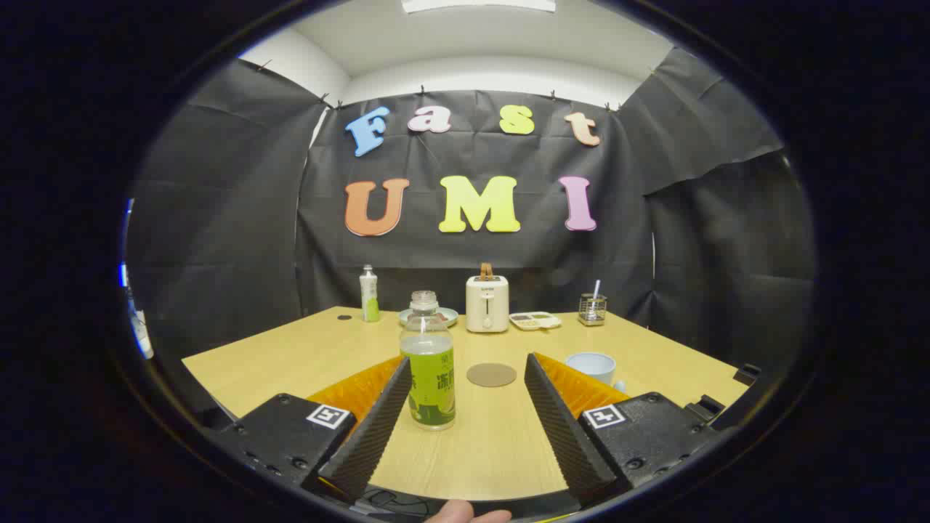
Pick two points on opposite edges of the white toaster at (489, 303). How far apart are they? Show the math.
Physical span ≈ 12.3 cm
Opposite edges: (466, 303), (508, 303)
Span in the image = 508 − 466 = 42 px
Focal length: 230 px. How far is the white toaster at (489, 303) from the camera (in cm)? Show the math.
Distance = focal length × physical span / span in the image = 230 × 12.3 / 42 = 67.4 cm
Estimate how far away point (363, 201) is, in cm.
89.1
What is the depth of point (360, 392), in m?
0.092
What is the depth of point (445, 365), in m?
0.229
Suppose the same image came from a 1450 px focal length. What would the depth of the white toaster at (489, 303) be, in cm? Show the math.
Distance = focal length × physical span / span in the image = 1450 × 12.3 / 42 = 424.6 cm
